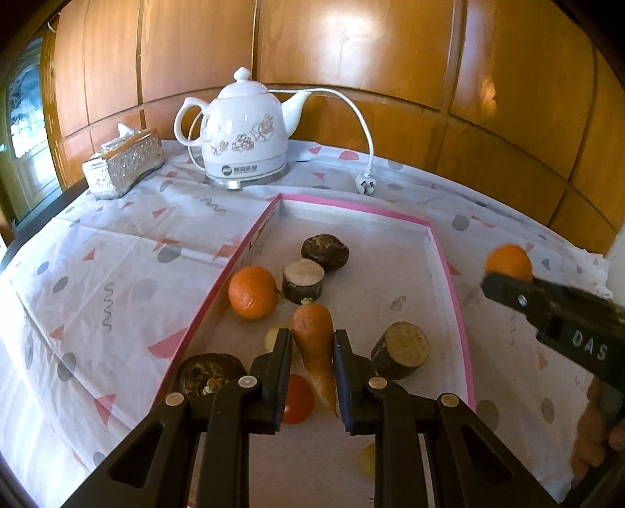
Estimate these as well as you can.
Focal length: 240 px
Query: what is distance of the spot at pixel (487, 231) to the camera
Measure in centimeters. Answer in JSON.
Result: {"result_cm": 30.5}
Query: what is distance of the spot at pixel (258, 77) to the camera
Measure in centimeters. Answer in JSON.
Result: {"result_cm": 36.9}
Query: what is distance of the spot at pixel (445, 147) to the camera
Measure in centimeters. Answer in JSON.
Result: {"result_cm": 38.1}
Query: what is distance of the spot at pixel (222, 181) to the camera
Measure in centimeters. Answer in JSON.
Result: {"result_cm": 35.1}
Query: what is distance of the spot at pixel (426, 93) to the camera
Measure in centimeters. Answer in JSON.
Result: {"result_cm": 31.8}
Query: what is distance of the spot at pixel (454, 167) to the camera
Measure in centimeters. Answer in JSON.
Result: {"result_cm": 40.0}
